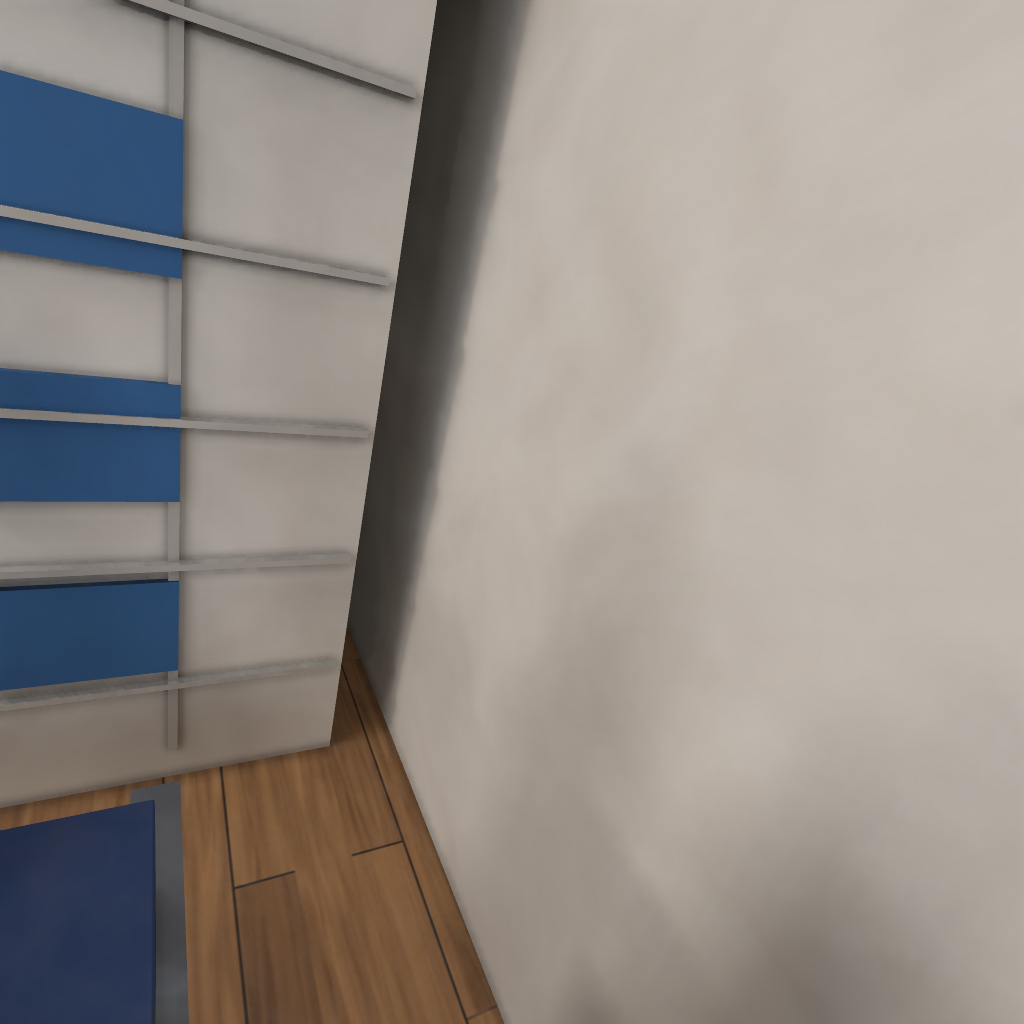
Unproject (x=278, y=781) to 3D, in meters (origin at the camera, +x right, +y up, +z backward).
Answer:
(-0.609, -0.703, -1.617)

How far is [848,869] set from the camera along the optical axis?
0.62 meters

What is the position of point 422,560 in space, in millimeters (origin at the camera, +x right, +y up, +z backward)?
(-233, -126, -1616)

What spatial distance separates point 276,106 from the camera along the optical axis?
40.44 inches

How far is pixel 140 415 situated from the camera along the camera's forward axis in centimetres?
113.8

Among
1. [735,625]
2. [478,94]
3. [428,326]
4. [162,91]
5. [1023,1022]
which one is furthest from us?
[428,326]

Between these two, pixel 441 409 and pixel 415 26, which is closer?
pixel 415 26

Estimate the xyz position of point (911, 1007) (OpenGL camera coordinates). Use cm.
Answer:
(36.6, -45.3, -56.7)

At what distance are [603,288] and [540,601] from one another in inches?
21.18

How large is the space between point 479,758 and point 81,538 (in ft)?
3.00

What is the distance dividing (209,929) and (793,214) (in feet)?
5.30

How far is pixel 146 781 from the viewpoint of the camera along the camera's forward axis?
5.031 ft

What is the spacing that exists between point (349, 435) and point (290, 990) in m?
1.11

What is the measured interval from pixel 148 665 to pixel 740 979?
1273 millimetres

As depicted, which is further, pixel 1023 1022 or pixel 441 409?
pixel 441 409

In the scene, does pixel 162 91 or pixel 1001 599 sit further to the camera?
pixel 162 91

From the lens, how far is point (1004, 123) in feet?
1.65

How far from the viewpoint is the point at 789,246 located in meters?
0.67

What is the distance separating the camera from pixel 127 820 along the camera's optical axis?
441 mm

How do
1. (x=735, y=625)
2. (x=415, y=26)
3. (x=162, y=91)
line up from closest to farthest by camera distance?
(x=735, y=625) → (x=162, y=91) → (x=415, y=26)

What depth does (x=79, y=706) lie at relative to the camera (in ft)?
4.48

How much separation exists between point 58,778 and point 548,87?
178.3cm

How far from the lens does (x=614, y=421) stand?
0.93 m
